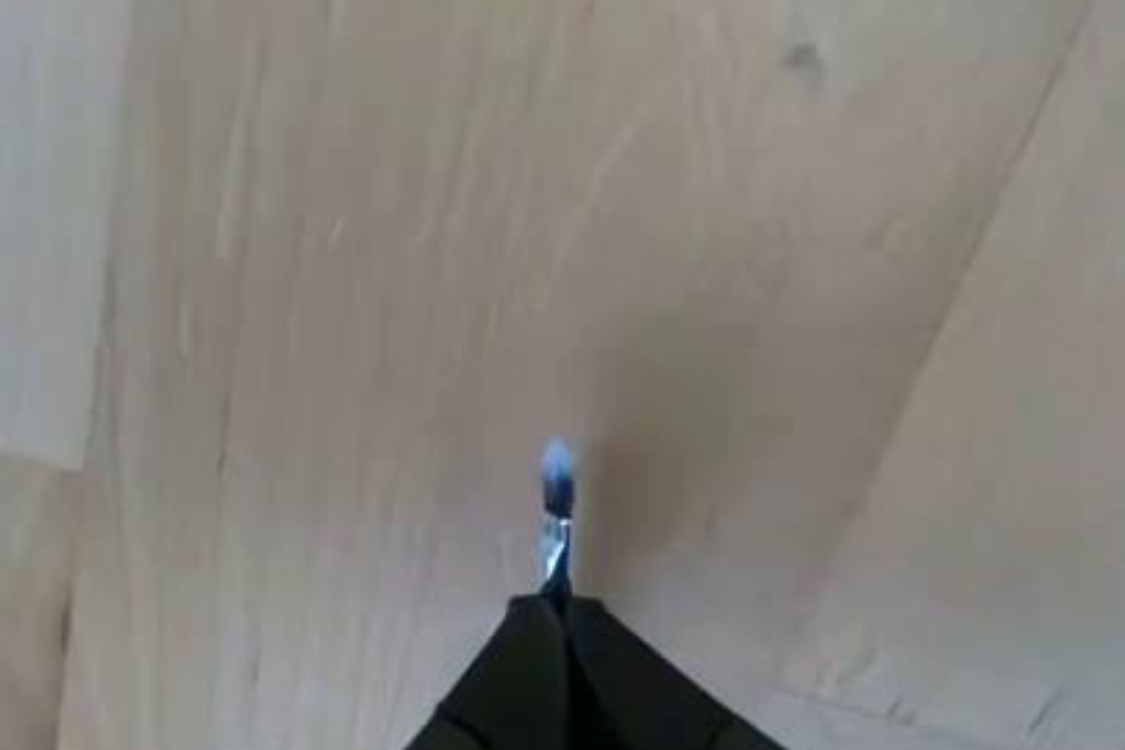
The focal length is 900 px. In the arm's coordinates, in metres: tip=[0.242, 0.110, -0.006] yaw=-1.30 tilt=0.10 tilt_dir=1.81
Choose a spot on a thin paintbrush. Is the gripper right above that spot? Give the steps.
Thin paintbrush: at (556, 493)
Spot straight below the gripper: (566, 611)
Gap right in the image: about -0.002 m
Gap up in the image: about 0.017 m
Image right, in the arm's axes = (cos(yaw), sin(yaw)) = (cos(-1.30), sin(-1.30)) = (0.267, -0.964)
Image up, in the arm's axes = (-sin(yaw), cos(yaw)) = (0.964, 0.267)
Move = gap right * image right + gap up * image up = -0.002 * (0.267, -0.964) + 0.017 * (0.964, 0.267) = (0.016, 0.006) m
Target = tip + move = (0.242, 0.110) + (0.016, 0.006) = (0.258, 0.116) m
Distance to move = sqrt(0.016^2 + 0.006^2) = 0.017 m
Lined up (within 0.02 m)? 0.017 < 0.02, so yes
